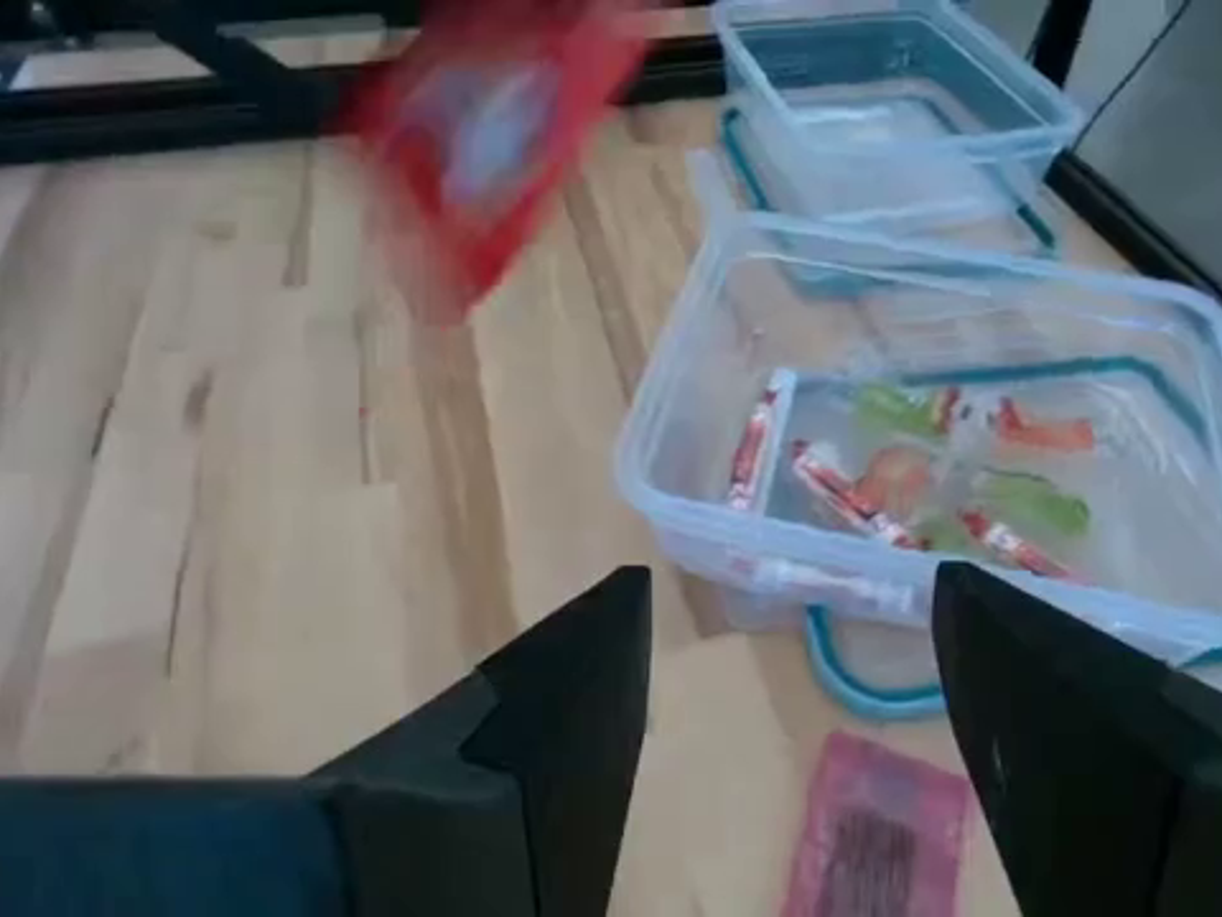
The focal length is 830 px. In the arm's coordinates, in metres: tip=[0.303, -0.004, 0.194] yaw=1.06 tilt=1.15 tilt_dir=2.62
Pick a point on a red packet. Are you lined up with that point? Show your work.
Red packet: at (479, 110)
Going straight down, the gripper lands: below the picture
Error right in the picture ≈ -0.061 m
Error up in the picture ≈ 0.106 m
Picture right, in the arm's axes = (cos(yaw), sin(yaw)) = (cos(1.06), sin(1.06)) = (0.489, 0.872)
Picture up, in the arm's axes = (-sin(yaw), cos(yaw)) = (-0.872, 0.489)
Move = error right × picture right + error up × picture up = -0.061 × (0.489, 0.872) + 0.106 × (-0.872, 0.489) = (-0.122, -0.001) m
Target = tip + move = (0.303, -0.004) + (-0.122, -0.001) = (0.181, -0.005) m
Distance to move = √((-0.122)² + (-0.001)²) = 0.122 m
Lined up (within 0.02 m)? 0.122 ≥ 0.02, so no
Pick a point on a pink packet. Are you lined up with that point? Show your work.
Pink packet: at (882, 841)
Going straight down, the gripper lands: below the picture
Error right in the picture ≈ 0.048 m
Error up in the picture ≈ 0.042 m
Picture right, in the arm's axes = (cos(yaw), sin(yaw)) = (cos(1.06), sin(1.06)) = (0.489, 0.872)
Picture up, in the arm's axes = (-sin(yaw), cos(yaw)) = (-0.872, 0.489)
Move = error right × picture right + error up × picture up = 0.048 × (0.489, 0.872) + 0.042 × (-0.872, 0.489) = (-0.013, 0.062) m
Target = tip + move = (0.303, -0.004) + (-0.013, 0.062) = (0.290, 0.058) m
Distance to move = √((-0.013)² + 0.062²) = 0.063 m
Lined up (within 0.02 m)? 0.063 ≥ 0.02, so no
